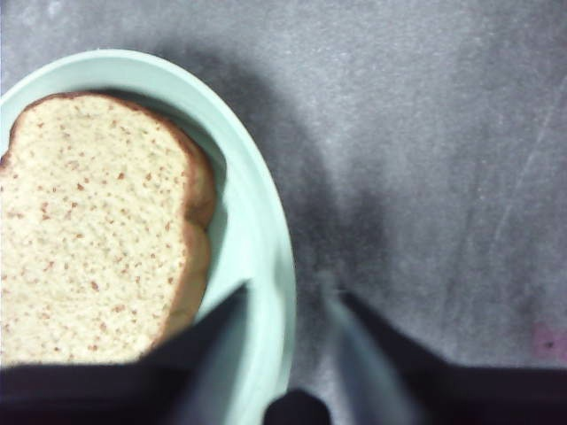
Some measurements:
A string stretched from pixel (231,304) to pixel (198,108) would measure 82 mm.
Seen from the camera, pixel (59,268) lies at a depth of 167 mm.
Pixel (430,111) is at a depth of 140 mm.
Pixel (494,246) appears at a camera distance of 128 mm.
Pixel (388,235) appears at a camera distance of 141 mm.
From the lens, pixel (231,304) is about 110 mm away.
